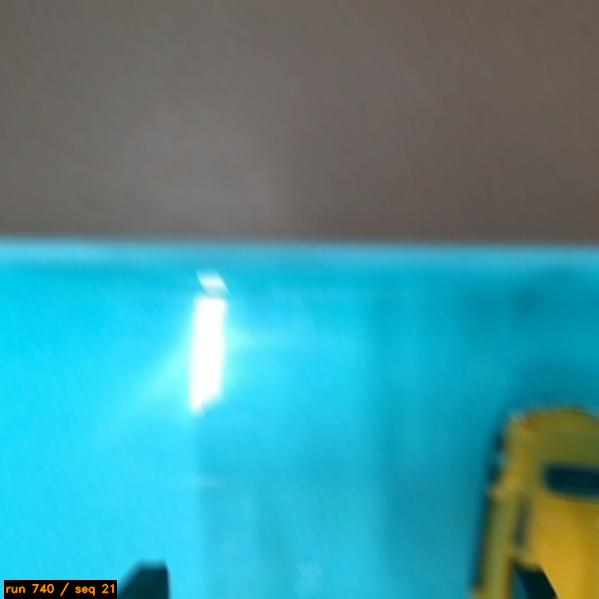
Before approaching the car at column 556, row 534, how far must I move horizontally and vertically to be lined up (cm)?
right by 6.8 cm / up by 0.2 cm
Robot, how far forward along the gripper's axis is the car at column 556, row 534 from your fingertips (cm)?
about 2.6 cm
